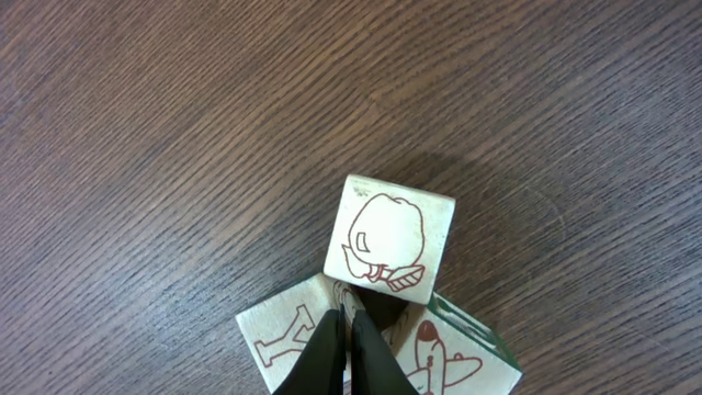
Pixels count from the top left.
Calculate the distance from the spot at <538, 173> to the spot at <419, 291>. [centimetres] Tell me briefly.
Straight line: 5.9 centimetres.
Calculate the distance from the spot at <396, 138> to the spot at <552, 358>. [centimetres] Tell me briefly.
Straight line: 8.9 centimetres.
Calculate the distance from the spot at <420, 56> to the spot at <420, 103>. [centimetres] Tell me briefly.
Straight line: 1.7 centimetres.
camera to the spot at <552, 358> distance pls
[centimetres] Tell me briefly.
Looks like 11.6 centimetres.
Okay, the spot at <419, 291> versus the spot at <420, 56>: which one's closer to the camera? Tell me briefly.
The spot at <419, 291>, I think.
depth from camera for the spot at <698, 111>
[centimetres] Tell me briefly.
Close to 10.8 centimetres.
